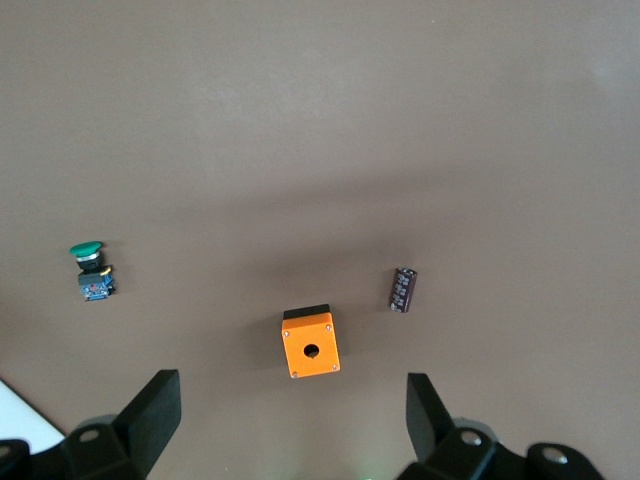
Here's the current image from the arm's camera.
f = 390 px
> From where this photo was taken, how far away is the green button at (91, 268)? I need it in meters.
0.531 meters
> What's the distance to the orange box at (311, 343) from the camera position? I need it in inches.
21.4 inches
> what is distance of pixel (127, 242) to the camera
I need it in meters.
0.550 meters
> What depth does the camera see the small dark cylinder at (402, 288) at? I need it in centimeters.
57.0 centimeters
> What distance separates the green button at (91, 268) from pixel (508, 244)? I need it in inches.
23.9 inches
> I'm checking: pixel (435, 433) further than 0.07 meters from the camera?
yes
